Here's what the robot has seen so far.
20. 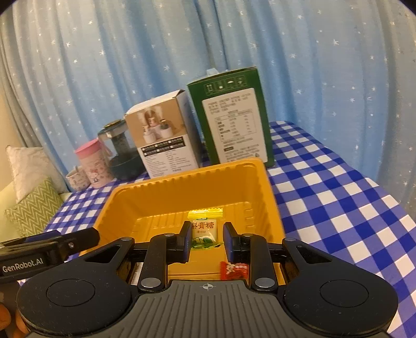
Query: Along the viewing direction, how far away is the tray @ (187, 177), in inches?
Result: Depth: 12.2 inches.
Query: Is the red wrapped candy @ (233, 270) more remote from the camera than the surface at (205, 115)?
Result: no
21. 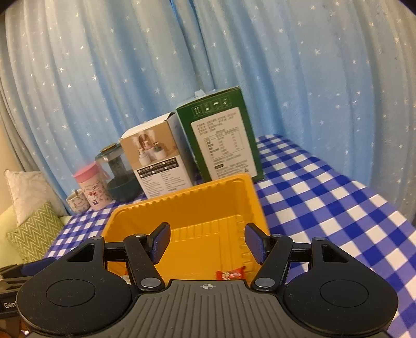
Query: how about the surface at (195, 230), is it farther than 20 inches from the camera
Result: no
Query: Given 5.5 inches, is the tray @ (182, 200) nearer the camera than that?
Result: no
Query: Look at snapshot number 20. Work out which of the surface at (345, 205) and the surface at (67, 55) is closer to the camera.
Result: The surface at (345, 205) sits closer.
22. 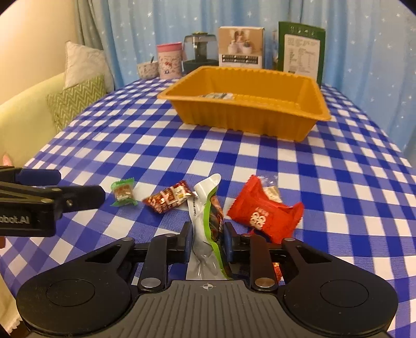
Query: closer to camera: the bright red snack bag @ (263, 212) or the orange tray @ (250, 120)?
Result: I'd say the bright red snack bag.
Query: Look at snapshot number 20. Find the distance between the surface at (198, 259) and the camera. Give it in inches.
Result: Roughly 10.0 inches.
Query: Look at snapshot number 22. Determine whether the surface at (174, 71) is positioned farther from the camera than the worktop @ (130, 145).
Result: yes
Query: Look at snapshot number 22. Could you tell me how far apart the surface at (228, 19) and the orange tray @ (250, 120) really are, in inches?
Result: Approximately 28.5 inches.
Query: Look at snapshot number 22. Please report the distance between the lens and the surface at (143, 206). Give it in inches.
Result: It's roughly 8.1 inches from the lens.
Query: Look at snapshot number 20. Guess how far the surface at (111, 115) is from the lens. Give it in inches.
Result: Estimated at 29.8 inches.
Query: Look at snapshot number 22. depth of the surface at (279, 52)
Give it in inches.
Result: 15.1 inches, roughly.
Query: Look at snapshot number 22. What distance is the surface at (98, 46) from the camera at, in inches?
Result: 42.3 inches or so.
